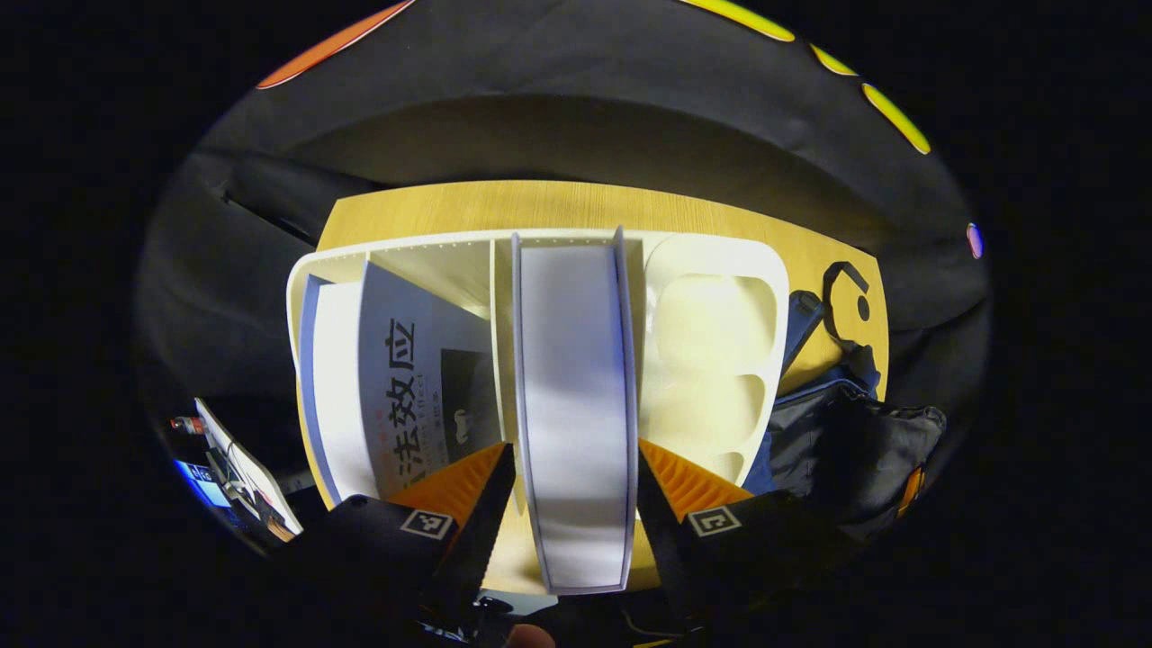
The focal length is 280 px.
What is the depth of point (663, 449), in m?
0.122
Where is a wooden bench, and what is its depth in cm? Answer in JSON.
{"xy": [541, 202], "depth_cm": 33.0}
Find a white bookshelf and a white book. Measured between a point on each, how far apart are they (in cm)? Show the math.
White bookshelf: at (720, 270), depth ~ 14.2 cm
White book: at (574, 396), depth ~ 10.0 cm
Difference in the image plane ~ 10.4 cm
Depth difference = 14.2 - 10.0 = 4.2 cm
Distance = sqrt(difference in the image plane**2 + depth difference**2) = sqrt(10.4**2 + 4.2**2) = 11.2 cm
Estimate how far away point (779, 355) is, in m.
0.145
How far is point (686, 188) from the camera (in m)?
0.318
